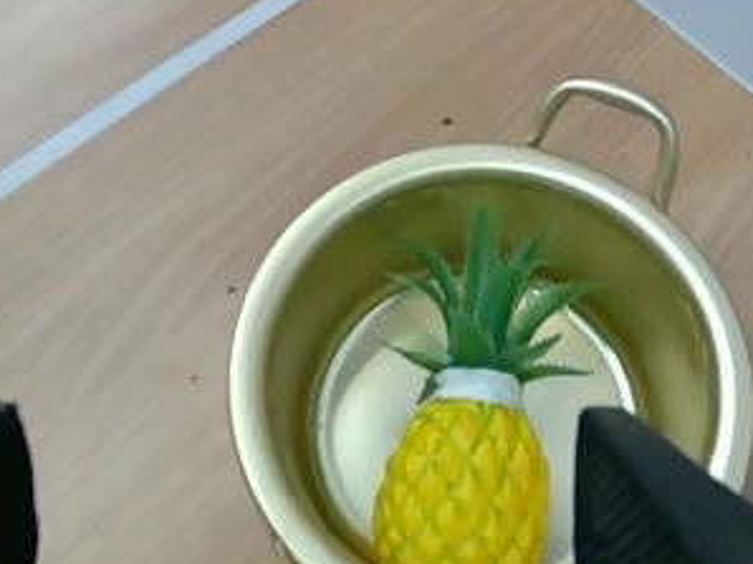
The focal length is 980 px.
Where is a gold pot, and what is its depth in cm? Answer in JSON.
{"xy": [319, 398], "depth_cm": 36.2}
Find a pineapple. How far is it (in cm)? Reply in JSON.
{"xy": [461, 512], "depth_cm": 30.1}
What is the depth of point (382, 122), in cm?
43.7
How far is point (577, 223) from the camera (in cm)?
34.7
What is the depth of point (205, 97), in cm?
44.2
